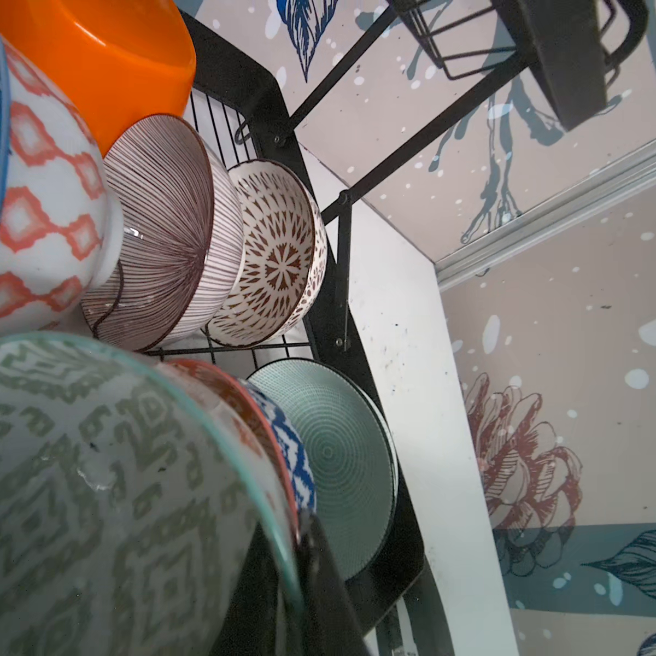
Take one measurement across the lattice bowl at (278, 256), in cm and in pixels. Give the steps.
Real span ≈ 10.1 cm
Edge pixels: (260, 342), (284, 166)
Span in pixels = √((284 - 260)² + (342 - 166)²) = 178 px
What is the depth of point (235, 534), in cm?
11.6
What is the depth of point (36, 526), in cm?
12.3
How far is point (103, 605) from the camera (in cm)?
12.4
